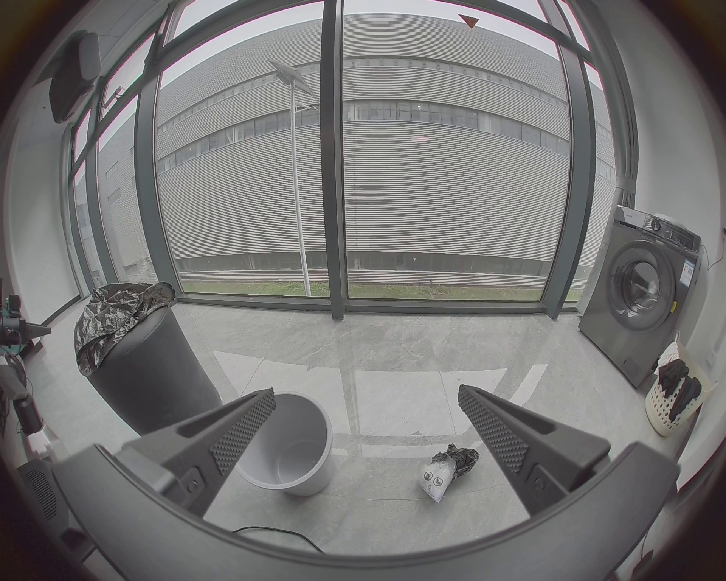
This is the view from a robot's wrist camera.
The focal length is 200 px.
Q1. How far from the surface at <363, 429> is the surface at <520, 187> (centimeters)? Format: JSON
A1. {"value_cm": 133.1}

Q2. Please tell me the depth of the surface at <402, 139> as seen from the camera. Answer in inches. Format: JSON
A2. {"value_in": 30.6}

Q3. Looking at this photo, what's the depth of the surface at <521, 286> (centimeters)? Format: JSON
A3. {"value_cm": 105.8}

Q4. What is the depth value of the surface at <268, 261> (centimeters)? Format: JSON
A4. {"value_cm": 110.2}

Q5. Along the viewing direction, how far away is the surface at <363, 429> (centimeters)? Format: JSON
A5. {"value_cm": 51.3}

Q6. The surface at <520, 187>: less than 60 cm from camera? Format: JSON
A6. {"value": false}

